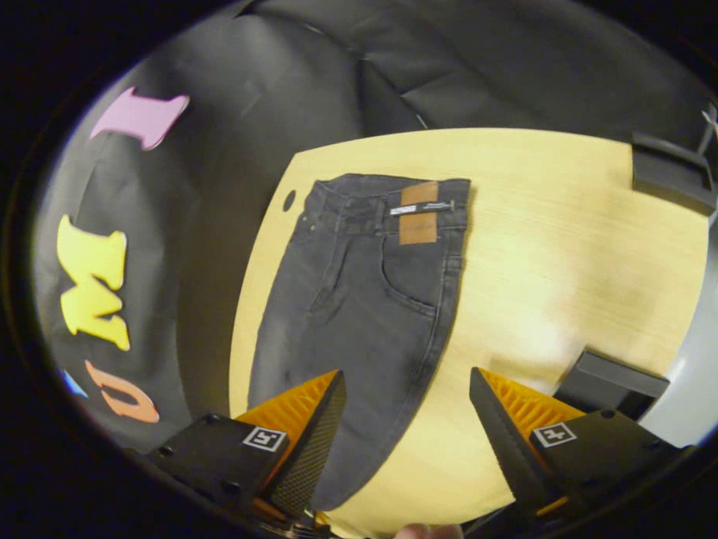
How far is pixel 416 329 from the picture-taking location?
0.670 feet

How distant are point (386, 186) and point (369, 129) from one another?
0.491m

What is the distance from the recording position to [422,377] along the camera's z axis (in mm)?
189

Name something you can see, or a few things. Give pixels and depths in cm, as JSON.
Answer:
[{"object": "table", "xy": [566, 219], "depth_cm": 13.6}]

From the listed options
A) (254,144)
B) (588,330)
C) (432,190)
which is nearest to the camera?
(588,330)

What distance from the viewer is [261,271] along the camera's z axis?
53.5cm

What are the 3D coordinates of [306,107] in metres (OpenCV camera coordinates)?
(-0.164, -0.479, 0.526)

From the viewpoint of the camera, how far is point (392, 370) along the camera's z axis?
210 mm

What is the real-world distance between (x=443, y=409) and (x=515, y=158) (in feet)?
0.849

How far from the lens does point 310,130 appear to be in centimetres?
56.6

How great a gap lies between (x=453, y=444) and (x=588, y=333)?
0.147 m

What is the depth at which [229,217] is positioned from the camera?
0.561 meters

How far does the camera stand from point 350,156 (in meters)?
0.369

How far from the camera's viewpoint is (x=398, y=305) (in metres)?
0.223

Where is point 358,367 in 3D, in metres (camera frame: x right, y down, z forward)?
(-0.004, 0.113, 0.240)

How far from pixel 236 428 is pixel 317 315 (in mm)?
242

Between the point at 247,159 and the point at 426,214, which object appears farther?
the point at 247,159

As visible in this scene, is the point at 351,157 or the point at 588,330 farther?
the point at 351,157
